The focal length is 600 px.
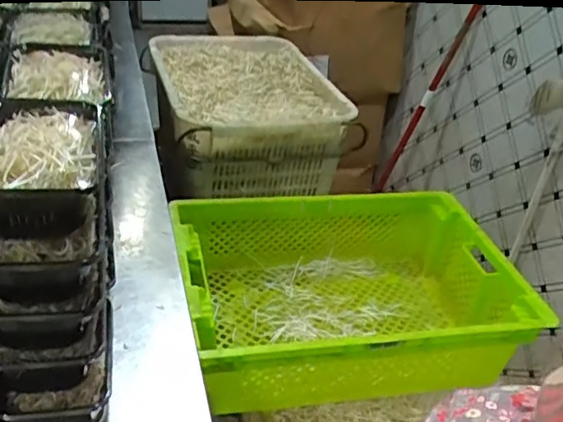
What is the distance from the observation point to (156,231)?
0.98 meters

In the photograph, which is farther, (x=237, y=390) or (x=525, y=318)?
(x=525, y=318)

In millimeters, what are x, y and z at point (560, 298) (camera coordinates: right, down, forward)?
(741, 233, 1643)

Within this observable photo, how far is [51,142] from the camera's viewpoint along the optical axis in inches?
21.26

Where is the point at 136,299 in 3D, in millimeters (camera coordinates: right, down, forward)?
(-207, 126, 843)

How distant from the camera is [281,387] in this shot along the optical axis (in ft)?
3.15

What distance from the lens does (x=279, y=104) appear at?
54.68 inches

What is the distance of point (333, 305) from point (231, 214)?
0.28m

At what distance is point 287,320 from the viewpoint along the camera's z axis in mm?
1155

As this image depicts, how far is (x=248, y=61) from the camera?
1.49 meters

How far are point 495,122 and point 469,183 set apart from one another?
0.659 feet

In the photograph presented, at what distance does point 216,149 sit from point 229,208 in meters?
0.15

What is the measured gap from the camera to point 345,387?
1010 millimetres

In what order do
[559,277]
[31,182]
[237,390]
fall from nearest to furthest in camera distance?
[31,182] < [237,390] < [559,277]

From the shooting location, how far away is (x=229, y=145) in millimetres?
1218

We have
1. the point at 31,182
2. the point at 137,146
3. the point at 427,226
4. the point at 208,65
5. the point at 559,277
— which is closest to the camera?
the point at 31,182

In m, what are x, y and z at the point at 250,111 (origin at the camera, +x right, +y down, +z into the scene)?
(-0.069, -0.220, 1.317)

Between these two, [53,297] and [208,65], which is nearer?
[53,297]

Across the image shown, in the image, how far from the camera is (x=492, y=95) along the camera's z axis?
189.7 cm

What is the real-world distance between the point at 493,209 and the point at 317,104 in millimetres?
791

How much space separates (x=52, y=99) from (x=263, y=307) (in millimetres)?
668

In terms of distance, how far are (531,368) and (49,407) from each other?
1.49m

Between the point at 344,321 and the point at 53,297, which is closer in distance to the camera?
the point at 53,297
